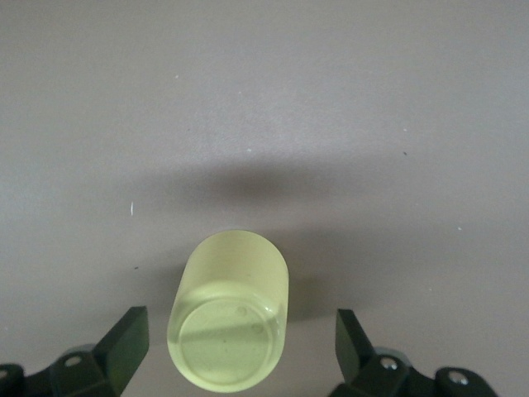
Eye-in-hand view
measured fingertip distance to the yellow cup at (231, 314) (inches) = 0.9
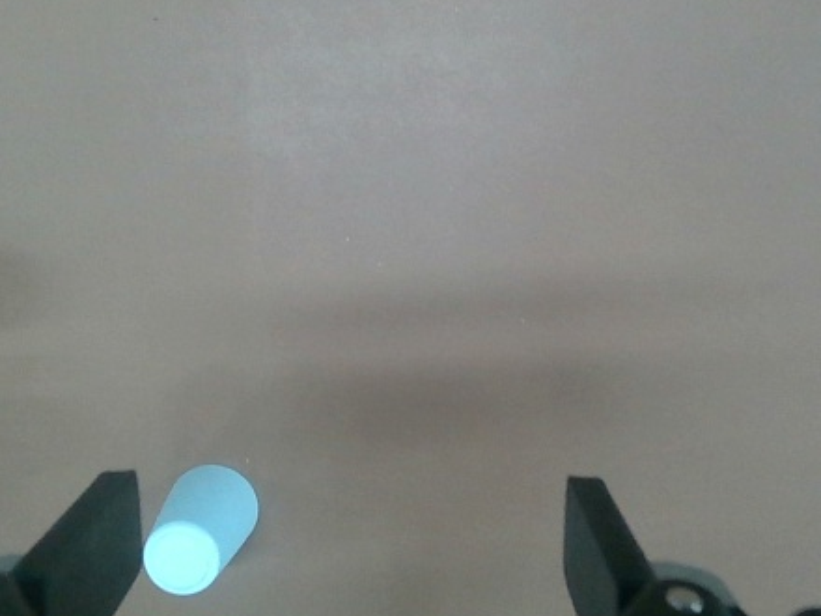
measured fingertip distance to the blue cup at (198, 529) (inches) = 16.4
